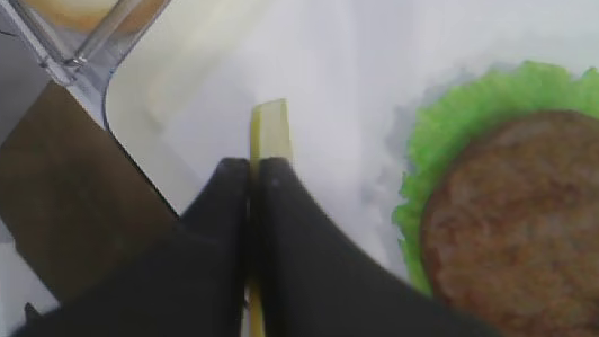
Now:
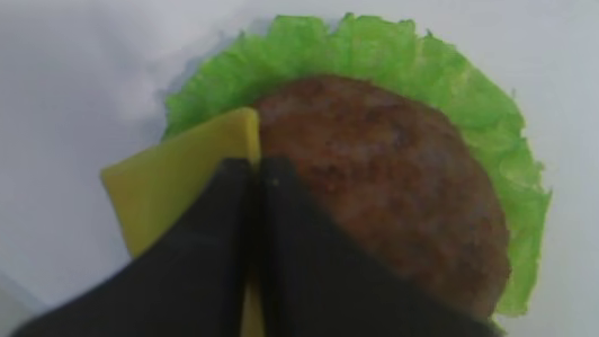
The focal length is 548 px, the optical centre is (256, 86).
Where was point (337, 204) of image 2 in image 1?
[570, 215]
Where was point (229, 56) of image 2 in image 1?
[477, 87]
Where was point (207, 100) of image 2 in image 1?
[452, 119]
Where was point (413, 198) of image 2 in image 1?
out of view
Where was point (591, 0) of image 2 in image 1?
out of view
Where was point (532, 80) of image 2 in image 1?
out of view
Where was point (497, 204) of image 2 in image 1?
out of view
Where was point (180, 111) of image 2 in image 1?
[427, 123]
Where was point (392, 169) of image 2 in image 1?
out of view
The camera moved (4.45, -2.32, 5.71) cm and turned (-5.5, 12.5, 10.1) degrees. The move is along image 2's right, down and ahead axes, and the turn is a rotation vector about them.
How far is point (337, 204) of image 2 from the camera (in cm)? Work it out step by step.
In image 1: (570, 215)
Lens distortion: small
Without the rotation = (570, 215) rotated by (5.5, -12.5, -10.1) degrees = (435, 110)
Disparity in x = 435 − 337 = 98 px
Pixels from centre = 435 − 256 = 179 px
Depth = (focal length × move right − pixels from centre × move ahead) / disparity = (548 × 4.45 − 179 × 5.71) / 98 = (2438.6 − 1022.09) / 98 = 1416.51 / 98 = 14.5 cm
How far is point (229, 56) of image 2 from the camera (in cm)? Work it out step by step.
In image 1: (477, 87)
Lens distortion: small
Without the rotation = (477, 87) rotated by (5.5, -12.5, -10.1) degrees = (341, 9)
Disparity in x = 341 − 229 = 112 px
Pixels from centre = 341 − 256 = 85 px
Depth = (focal length × move right − pixels from centre × move ahead) / disparity = (548 × 4.45 − 85 × 5.71) / 112 = (2438.6 − 485.35) / 112 = 1953.25 / 112 = 17.4 cm
